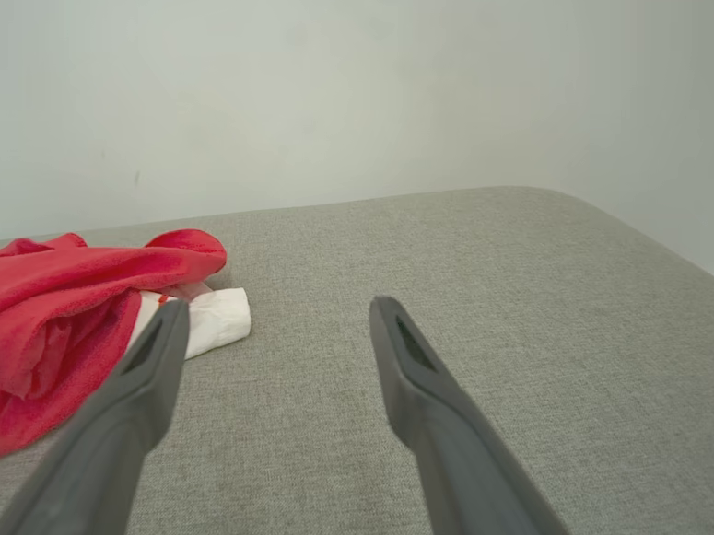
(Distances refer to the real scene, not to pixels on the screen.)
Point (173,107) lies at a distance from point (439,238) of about thirty-five centimetres.
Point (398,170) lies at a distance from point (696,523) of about forty-nine centimetres.
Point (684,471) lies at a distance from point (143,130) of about fifty-six centimetres.
